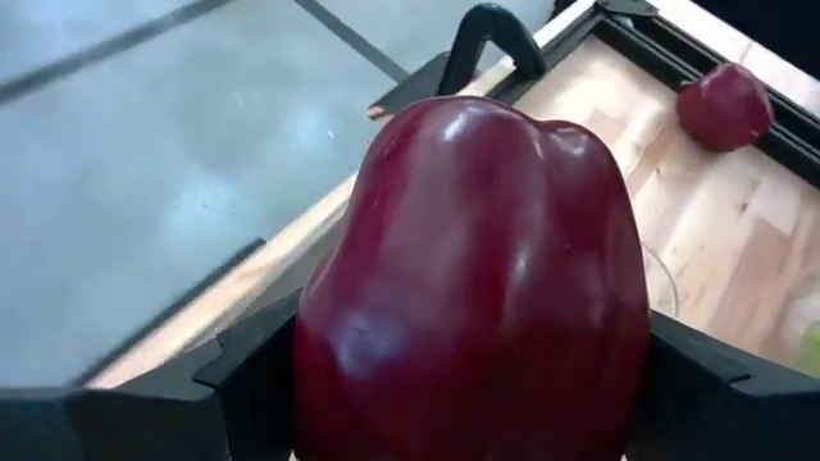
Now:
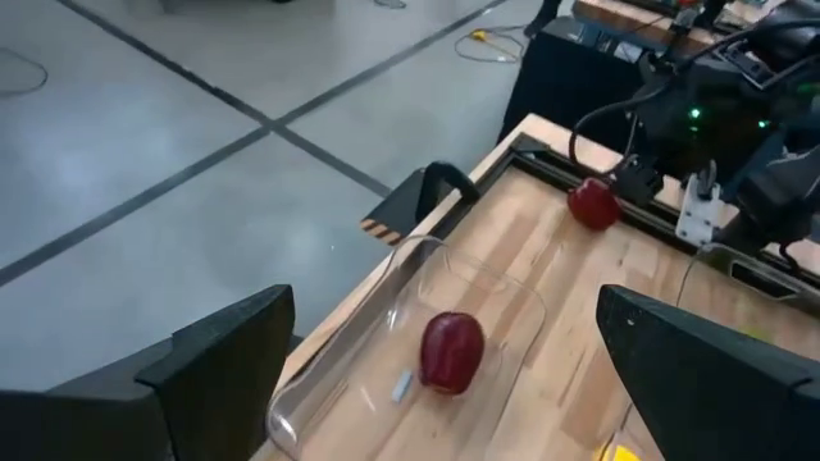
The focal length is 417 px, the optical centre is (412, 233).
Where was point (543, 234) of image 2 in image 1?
[632, 147]
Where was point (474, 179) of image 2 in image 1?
[540, 44]
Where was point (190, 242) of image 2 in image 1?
[164, 109]
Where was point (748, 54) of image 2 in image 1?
out of view
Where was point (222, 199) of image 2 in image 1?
[205, 60]
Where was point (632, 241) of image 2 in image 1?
[764, 176]
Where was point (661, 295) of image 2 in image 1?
[802, 266]
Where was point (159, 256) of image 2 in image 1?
[127, 121]
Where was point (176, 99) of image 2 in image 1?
out of view
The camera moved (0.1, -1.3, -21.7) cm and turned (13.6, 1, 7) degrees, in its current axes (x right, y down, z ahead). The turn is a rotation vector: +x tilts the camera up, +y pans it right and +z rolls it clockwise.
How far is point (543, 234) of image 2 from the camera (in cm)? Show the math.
In image 1: (632, 147)
Lens distortion: small
Without the rotation = (632, 147) rotated by (-13.6, -1, -7) degrees = (611, 223)
Parallax in x = 611 - 543 = 68 px
Pixels from centre = 611 - 412 = 199 px
Depth = (focal length * move right - pixels from centre * move ahead) / parallax = (417 * 0.1 - 199 * (-21.7)) / 68 = (41.7 - (-4318.3)) / 68 = 4360 / 68 = 64.1 cm
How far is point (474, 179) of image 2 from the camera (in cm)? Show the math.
In image 1: (540, 44)
Lens distortion: small
Without the rotation = (540, 44) rotated by (-13.6, -1, -7) degrees = (506, 142)
Parallax in y = 142 - 179 = -37 px
Pixels from centre = 142 - 233 = -91 px
Depth = (focal length * move down - pixels from centre * move ahead) / parallax = (417 * (-1.3) - (-91) * (-21.7)) / (-37) = (-542.1 - 1974.7) / (-37) = -2516.8 / (-37) = 68.0 cm
